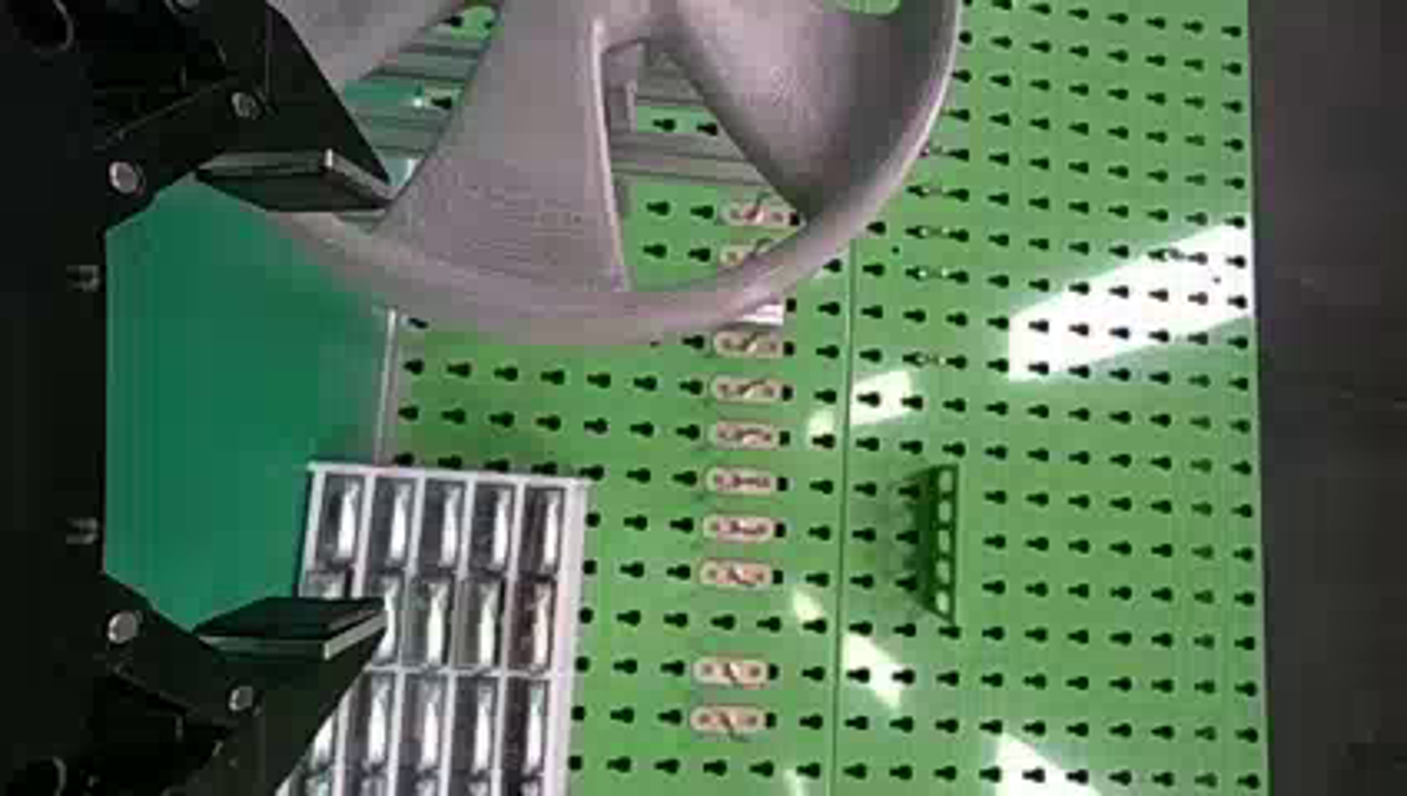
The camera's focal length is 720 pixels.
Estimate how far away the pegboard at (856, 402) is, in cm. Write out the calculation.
Real size ≈ 97.8 cm
Opposite edges: (398, 415), (1251, 392)
Apparent size = √((1251 - 398)² + (415 - 392)²) = 853 px
Depth = focal length · real size / apparent size = 720 · 97.8 / 853 = 82.6 cm
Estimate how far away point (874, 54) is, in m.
0.280
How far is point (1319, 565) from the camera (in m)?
0.911
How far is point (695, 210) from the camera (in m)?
0.811
